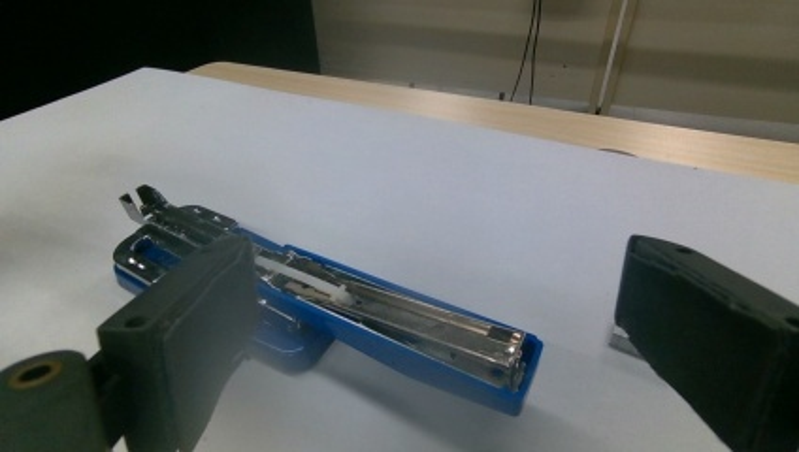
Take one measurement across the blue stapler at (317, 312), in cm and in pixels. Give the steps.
True size ≈ 4.6 cm
Opposite edges: (295, 370), (336, 263)
Size in pixels = sqrt((336 - 295)^2 + (370 - 263)^2) = 115 px
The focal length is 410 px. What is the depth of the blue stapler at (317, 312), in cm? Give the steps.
Depth = focal length * true size / size in pixels = 410 * 4.6 / 115 = 16.4 cm
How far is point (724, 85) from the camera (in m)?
1.133
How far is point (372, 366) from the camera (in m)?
0.167
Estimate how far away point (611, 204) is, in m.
0.235
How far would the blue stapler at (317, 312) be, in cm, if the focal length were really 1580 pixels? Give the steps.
Depth = focal length * true size / size in pixels = 1580 * 4.6 / 115 = 63.2 cm
